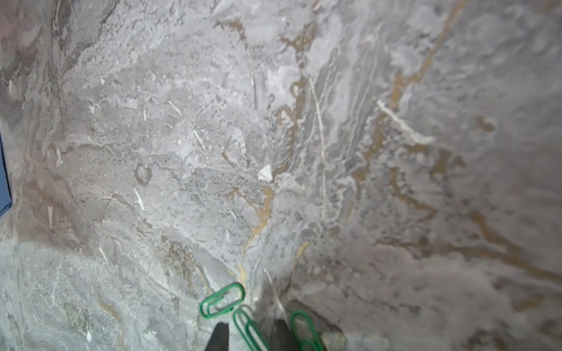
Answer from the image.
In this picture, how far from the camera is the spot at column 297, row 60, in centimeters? ~9.1 centimeters
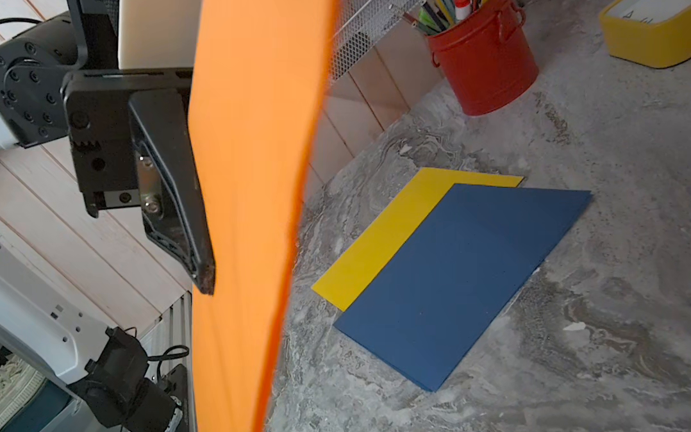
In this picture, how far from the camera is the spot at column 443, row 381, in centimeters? ~36.2 centimeters
